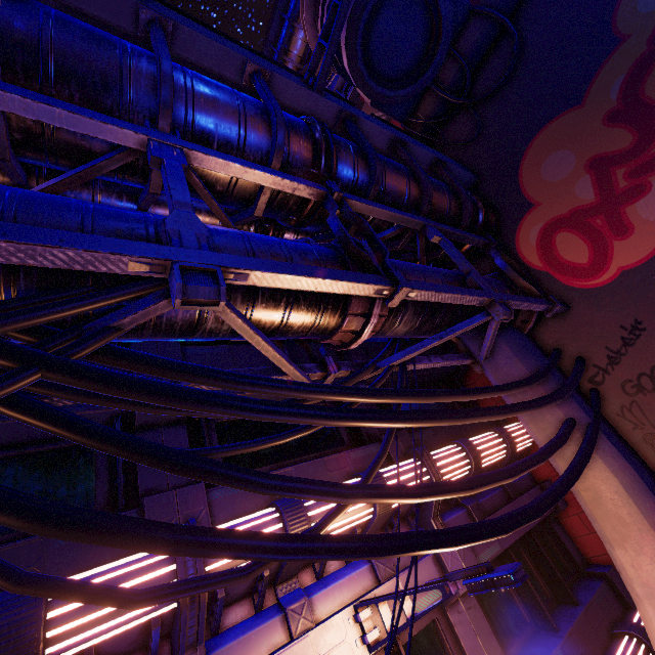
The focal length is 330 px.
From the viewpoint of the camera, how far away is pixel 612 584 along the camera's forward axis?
823 cm

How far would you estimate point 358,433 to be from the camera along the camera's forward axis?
8.39 meters

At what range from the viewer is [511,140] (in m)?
8.77

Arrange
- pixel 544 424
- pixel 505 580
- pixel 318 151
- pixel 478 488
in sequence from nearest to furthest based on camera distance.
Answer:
pixel 505 580 < pixel 478 488 < pixel 318 151 < pixel 544 424

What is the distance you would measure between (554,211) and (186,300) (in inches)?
351

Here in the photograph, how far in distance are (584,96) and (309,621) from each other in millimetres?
11848

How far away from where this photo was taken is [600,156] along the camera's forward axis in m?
7.24

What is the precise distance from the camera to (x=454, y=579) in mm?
3896

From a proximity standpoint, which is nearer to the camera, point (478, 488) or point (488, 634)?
point (478, 488)

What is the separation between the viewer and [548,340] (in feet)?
26.3

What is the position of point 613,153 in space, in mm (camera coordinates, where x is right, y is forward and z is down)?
(6165, 7059, -3761)

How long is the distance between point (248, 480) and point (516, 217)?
9.18m

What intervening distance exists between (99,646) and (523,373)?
793cm

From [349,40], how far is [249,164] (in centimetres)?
562

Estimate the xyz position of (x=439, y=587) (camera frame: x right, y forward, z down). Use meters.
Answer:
(1.38, 4.02, 3.20)

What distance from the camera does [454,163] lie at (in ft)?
29.6

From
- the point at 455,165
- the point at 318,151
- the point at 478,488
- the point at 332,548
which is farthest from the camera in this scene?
the point at 455,165

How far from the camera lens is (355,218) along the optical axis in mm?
5234

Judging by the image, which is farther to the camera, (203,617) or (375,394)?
(203,617)

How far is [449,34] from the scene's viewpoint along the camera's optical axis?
779cm

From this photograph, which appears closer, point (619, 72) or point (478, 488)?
point (478, 488)

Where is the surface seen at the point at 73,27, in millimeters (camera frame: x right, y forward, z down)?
(-2821, 3633, -3332)

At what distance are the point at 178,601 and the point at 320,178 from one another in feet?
20.7
